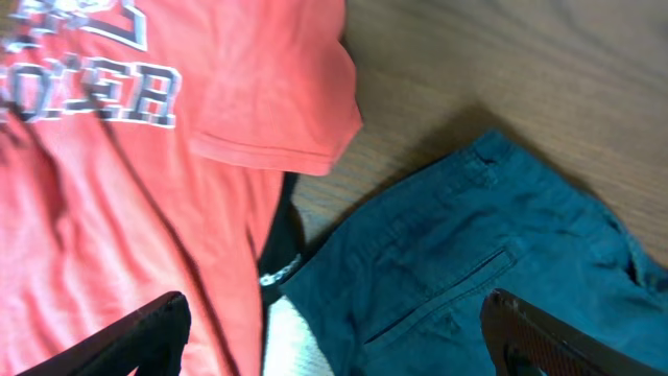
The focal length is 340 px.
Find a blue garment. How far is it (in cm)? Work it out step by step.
Pixel: (483, 225)
Edge pixels: (315, 255), (640, 251)
Apparent size = sqrt((640 - 315)^2 + (255 - 251)^2) = 325 px
Real size: about 25.6 cm
Depth = focal length * real size / apparent size = 340 * 25.6 / 325 = 26.8 cm
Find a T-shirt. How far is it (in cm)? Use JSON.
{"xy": [177, 98], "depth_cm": 27.3}
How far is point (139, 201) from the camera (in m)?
0.259
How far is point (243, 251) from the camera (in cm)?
26.5
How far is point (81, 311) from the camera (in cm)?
27.5
